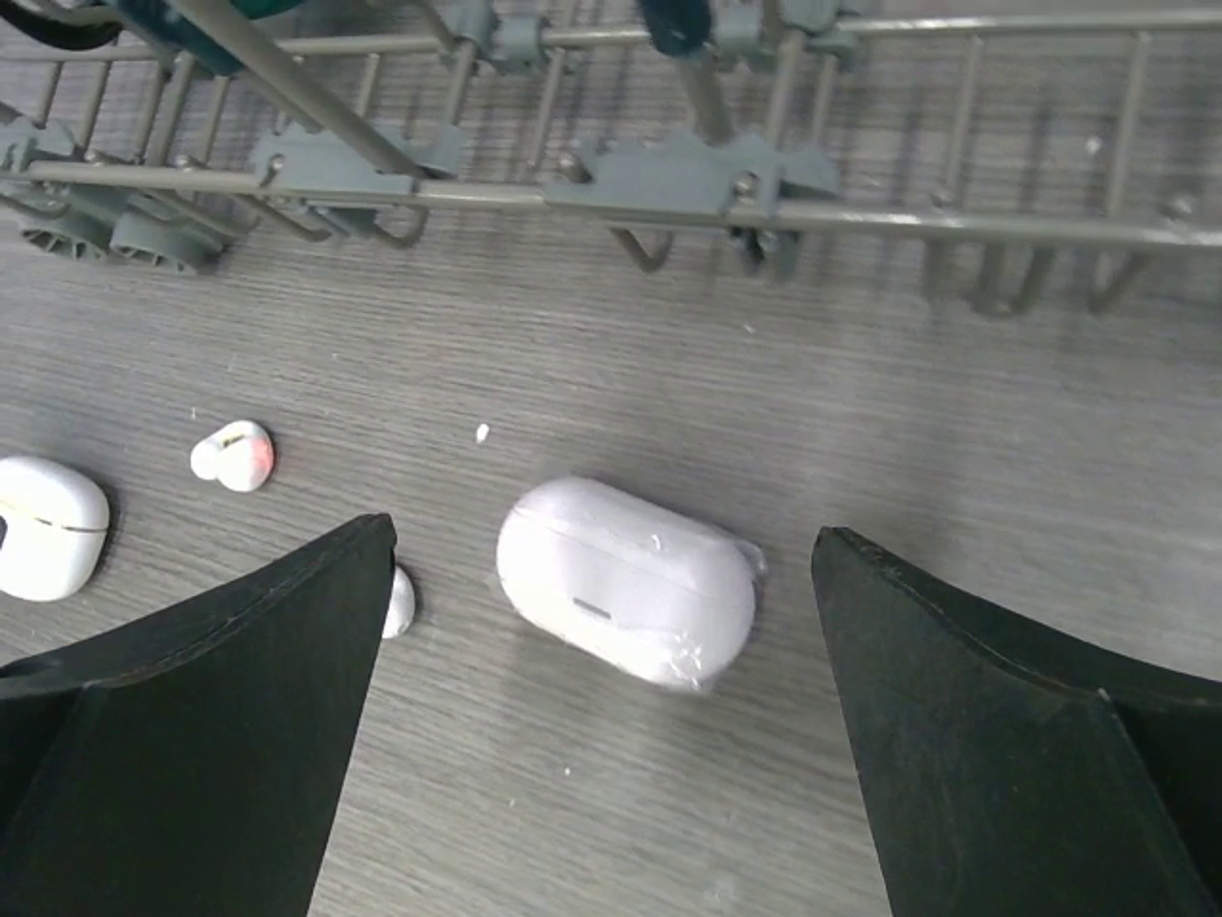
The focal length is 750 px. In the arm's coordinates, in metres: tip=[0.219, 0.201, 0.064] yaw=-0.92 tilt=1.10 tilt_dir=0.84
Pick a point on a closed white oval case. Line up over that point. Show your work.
Closed white oval case: at (627, 581)
Going straight down, the gripper lands at: (639, 555)
Gap right in the picture ≈ -0.002 m
Gap up in the picture ≈ -0.006 m
Picture right, in the arm's axes = (cos(yaw), sin(yaw)) = (cos(-0.92), sin(-0.92)) = (0.606, -0.796)
Picture up, in the arm's axes = (-sin(yaw), cos(yaw)) = (0.796, 0.606)
Move = gap right * picture right + gap up * picture up = -0.002 * (0.606, -0.796) + (-0.006) * (0.796, 0.606) = (-0.006, -0.002) m
Target = tip + move = (0.219, 0.201) + (-0.006, -0.002) = (0.213, 0.199) m
Length of the move = sqrt((-0.006)^2 + (-0.002)^2) = 0.006 m
Lined up before the move (within 0.02 m)? 0.006 < 0.02, so yes
